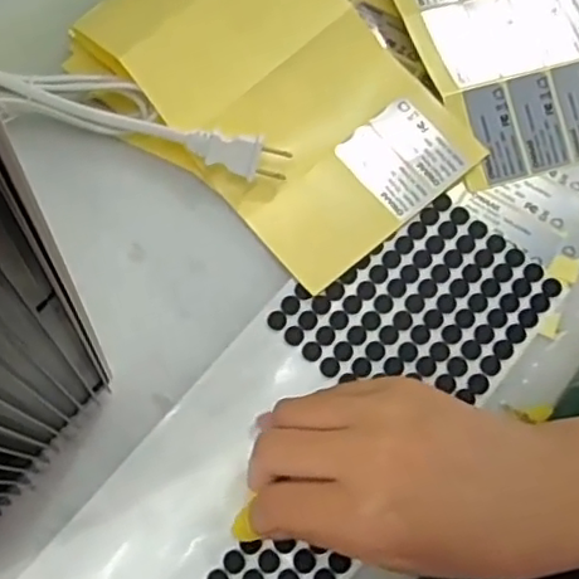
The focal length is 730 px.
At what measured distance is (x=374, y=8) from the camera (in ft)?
1.445

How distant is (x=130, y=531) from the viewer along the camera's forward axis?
0.344 meters

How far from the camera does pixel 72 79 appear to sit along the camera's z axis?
0.368 metres

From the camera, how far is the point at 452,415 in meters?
0.315

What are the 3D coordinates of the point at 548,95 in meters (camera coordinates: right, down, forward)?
(0.141, -0.109, 0.421)

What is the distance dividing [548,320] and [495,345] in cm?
3.2

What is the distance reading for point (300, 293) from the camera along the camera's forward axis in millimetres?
388

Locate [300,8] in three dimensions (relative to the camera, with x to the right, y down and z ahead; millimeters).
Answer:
(6, -155, 393)

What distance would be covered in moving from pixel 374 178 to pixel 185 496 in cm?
19.1

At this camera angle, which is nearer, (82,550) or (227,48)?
(82,550)

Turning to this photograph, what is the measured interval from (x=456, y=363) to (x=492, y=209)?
8.8 centimetres

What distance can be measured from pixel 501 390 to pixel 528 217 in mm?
94

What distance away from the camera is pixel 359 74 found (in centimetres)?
40.7

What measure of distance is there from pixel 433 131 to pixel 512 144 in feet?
0.148

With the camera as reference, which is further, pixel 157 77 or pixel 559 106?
pixel 559 106

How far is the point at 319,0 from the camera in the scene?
39.7 cm

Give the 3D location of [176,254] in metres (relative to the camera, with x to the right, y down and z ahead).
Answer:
(-0.060, -0.019, 0.386)

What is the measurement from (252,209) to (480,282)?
0.402 feet

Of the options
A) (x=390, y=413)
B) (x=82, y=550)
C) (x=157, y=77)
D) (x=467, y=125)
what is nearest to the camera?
(x=390, y=413)

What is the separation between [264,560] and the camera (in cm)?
35.3

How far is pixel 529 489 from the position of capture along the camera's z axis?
1.062 feet

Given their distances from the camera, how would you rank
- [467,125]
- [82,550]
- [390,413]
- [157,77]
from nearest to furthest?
[390,413], [82,550], [157,77], [467,125]

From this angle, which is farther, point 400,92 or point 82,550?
point 400,92
